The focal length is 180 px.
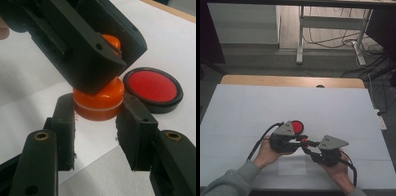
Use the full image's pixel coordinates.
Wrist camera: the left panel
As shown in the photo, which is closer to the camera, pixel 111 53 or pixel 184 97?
pixel 111 53

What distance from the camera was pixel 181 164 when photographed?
5.7 cm

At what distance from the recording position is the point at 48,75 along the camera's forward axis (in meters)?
0.23

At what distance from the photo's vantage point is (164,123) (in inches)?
7.54

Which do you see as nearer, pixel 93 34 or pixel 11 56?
pixel 93 34

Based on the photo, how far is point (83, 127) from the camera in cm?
17.6

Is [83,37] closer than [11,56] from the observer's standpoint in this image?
Yes

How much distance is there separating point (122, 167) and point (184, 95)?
129mm

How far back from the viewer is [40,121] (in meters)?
0.18

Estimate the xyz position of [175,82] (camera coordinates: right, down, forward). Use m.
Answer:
(0.091, -0.019, 0.221)

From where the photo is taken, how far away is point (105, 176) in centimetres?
14.5

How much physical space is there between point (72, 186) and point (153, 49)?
24.8 cm

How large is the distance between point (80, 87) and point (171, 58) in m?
0.25

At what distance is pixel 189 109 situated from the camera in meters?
0.21

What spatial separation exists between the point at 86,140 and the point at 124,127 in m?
0.08

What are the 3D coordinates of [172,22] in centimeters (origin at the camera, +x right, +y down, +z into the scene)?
(15.6, -16.0, 39.0)

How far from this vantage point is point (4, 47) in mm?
264
